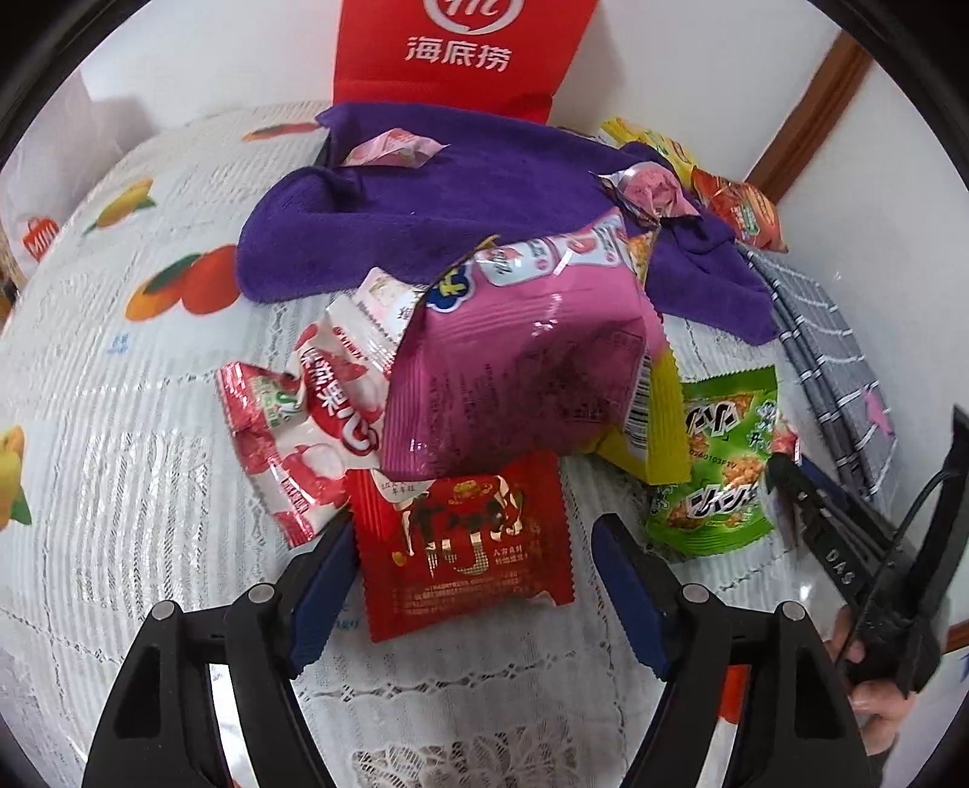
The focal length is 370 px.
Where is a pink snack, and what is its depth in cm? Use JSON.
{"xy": [519, 354], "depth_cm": 10.3}
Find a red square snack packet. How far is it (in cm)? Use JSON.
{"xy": [446, 548], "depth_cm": 10.4}
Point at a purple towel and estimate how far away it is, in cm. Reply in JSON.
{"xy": [506, 179], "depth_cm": 24.3}
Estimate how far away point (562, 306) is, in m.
0.099
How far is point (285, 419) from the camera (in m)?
0.111
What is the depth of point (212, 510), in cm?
10.5
